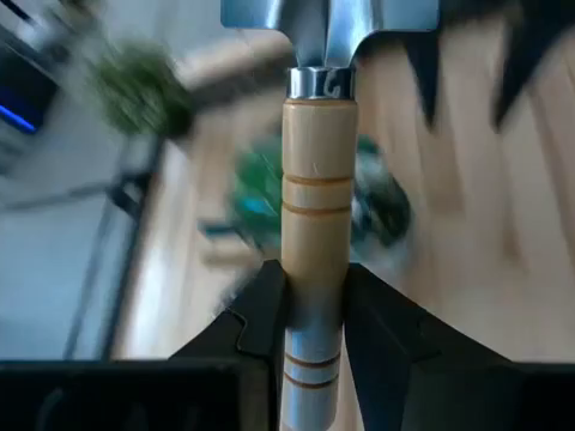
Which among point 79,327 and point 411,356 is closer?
point 411,356

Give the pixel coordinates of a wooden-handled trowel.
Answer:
(316, 180)

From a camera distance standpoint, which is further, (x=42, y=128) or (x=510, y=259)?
(x=42, y=128)

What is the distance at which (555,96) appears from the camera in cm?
46.8

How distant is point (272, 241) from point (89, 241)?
85.80 inches

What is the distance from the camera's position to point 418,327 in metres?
0.069

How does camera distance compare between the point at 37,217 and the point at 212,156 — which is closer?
the point at 212,156

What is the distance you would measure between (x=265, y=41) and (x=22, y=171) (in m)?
3.078

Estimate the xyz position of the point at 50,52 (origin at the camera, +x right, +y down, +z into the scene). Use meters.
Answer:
(-2.188, -1.511, 3.491)

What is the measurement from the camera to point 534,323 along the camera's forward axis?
0.382m

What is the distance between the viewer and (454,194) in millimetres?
474

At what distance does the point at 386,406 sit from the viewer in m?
0.074

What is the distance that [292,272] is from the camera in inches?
3.75

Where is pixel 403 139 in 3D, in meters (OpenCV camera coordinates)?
(0.159, -0.105, 0.540)

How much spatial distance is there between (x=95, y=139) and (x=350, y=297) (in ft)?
9.905

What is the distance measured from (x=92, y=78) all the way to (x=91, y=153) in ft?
7.574

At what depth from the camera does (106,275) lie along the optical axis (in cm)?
206.5

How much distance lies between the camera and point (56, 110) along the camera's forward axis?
3.210 m

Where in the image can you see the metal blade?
(327, 14)
